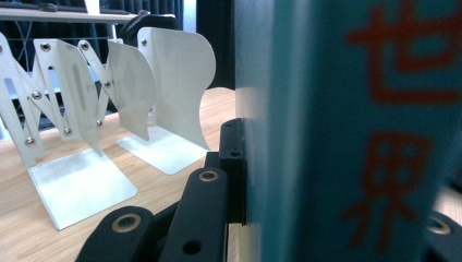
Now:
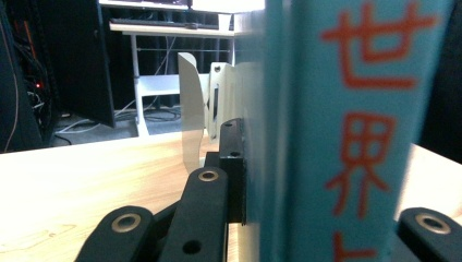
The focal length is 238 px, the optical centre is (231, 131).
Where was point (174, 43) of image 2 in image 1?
[32, 30]
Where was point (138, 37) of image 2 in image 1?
out of view
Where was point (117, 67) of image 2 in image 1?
out of view
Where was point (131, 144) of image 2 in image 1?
out of view
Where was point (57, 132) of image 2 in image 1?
out of view
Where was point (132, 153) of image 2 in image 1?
out of view
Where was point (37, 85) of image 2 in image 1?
out of view
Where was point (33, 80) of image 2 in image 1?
out of view
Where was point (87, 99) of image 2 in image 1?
out of view
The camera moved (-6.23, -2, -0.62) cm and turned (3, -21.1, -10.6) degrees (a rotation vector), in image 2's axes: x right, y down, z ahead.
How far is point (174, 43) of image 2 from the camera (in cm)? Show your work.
Same point in image 1: (32, 30)
Lens distortion: small
Without the rotation = (32, 30) rotated by (-3, 21.1, 10.6) degrees = (167, 40)
Disparity in x = 167 - 174 = -7 px, too small to triangulate
Depth ≈ 183.9 cm
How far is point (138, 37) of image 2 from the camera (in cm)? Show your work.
Same point in image 1: out of view, so can't triangulate
Depth ≈ 169.3 cm
